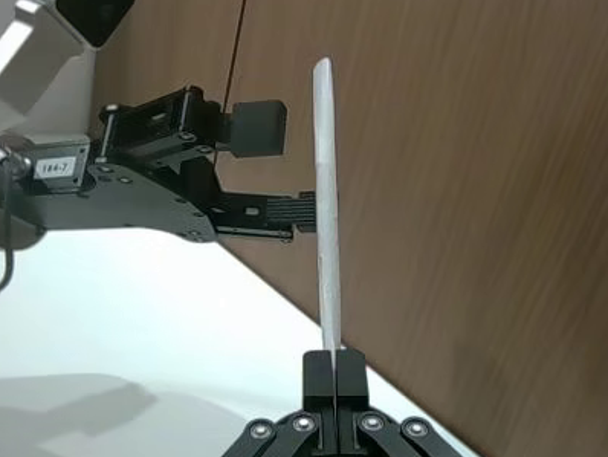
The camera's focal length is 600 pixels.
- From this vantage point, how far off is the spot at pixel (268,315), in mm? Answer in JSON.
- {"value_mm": 599}
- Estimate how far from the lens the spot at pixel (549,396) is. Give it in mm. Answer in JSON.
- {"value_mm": 442}
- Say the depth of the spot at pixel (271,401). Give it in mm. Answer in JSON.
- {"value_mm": 489}
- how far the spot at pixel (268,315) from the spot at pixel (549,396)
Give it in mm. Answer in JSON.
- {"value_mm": 270}
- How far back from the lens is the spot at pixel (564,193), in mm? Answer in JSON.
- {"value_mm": 417}
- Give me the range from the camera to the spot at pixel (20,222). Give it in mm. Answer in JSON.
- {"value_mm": 279}
